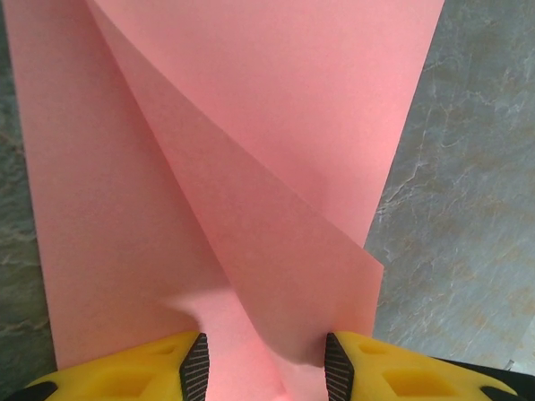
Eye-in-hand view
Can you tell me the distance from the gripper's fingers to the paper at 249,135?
5.5 centimeters
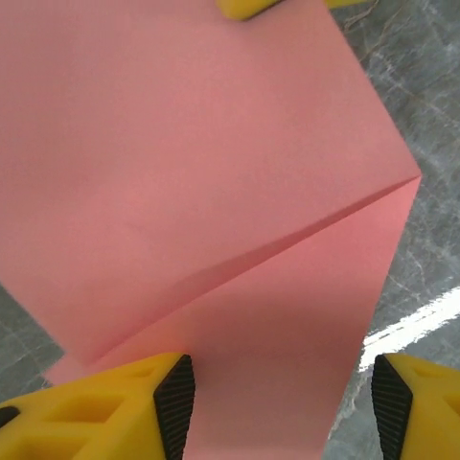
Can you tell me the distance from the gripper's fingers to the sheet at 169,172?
5.5 centimeters
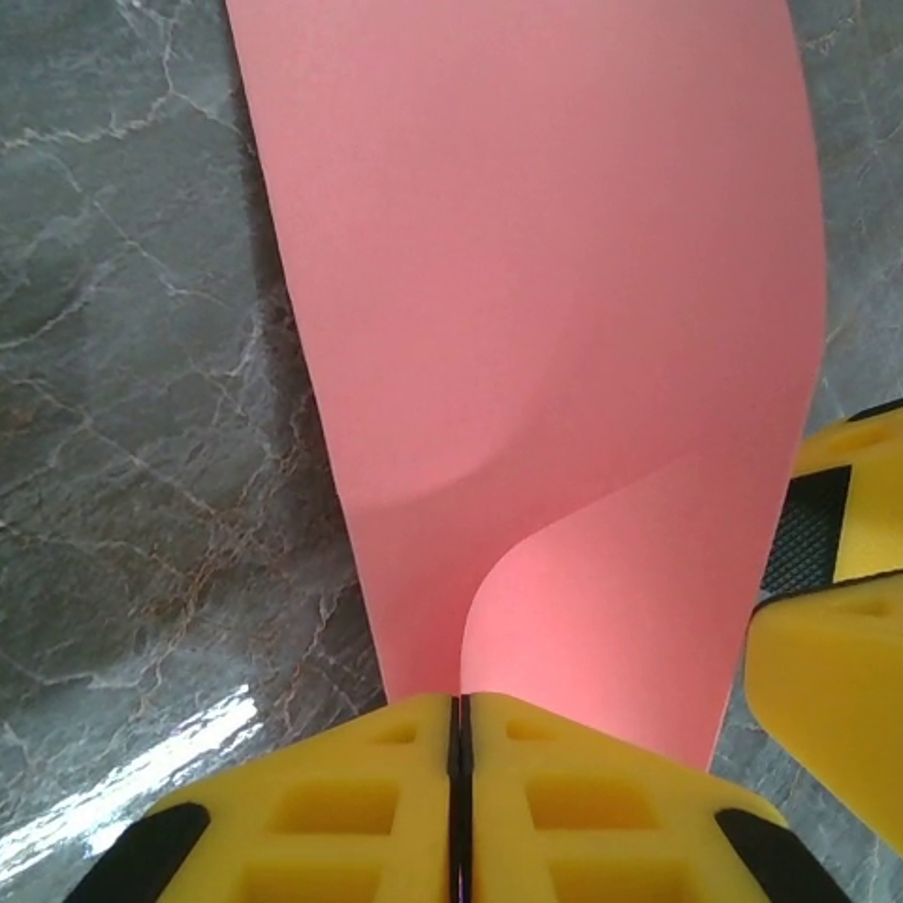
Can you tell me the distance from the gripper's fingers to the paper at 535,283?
8.1 centimeters
